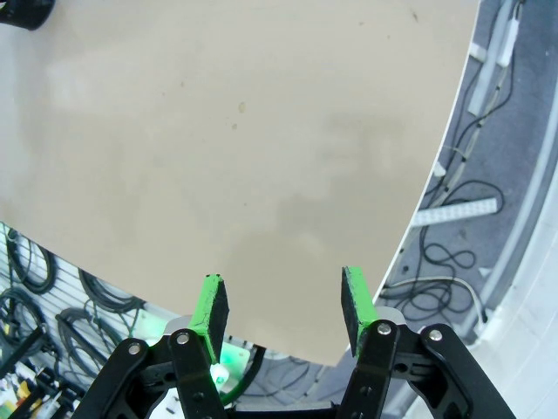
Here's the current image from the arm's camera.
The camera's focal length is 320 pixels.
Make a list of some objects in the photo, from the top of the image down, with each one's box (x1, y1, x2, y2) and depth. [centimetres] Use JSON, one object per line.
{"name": "white cable", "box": [431, 68, 507, 208], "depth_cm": 120.0}
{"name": "coiled black cable", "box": [381, 180, 506, 324], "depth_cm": 132.4}
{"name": "white power strip", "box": [411, 197, 498, 227], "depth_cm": 122.4}
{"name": "coiled black cable", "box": [6, 229, 57, 294], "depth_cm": 60.7}
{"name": "coiled black cable", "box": [78, 269, 145, 314], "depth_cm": 57.6}
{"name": "white cable", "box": [380, 276, 484, 323], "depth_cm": 129.7}
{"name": "coiled black cable", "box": [56, 308, 122, 378], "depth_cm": 63.1}

